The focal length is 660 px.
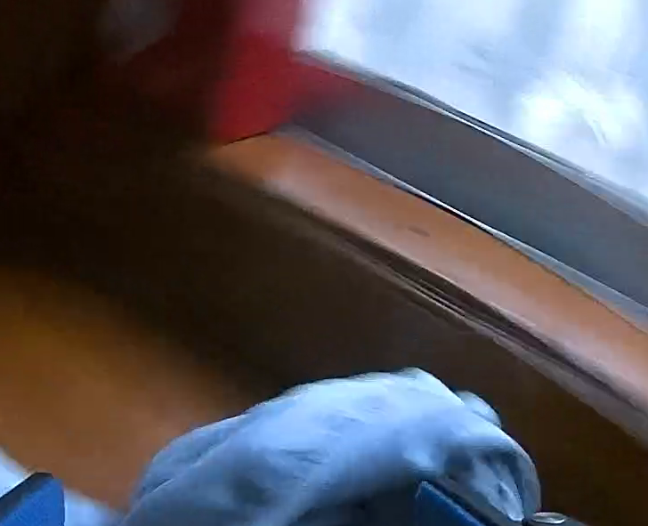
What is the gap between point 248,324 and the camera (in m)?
0.388

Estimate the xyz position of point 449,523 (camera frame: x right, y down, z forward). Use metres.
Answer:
(0.023, 0.045, 0.110)

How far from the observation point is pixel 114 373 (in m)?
0.330

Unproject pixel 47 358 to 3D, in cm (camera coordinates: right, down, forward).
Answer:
(-14.4, 4.9, 32.5)

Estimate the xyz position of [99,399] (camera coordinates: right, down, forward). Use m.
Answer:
(-0.111, 0.067, 0.310)

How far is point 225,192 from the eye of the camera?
38.8 centimetres

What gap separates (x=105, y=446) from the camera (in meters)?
0.285

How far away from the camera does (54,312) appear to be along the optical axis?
357mm

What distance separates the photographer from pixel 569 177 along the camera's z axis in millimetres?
422

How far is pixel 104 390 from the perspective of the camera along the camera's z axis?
0.318 metres

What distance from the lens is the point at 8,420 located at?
0.916 ft

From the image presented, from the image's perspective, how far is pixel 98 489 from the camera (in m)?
0.260
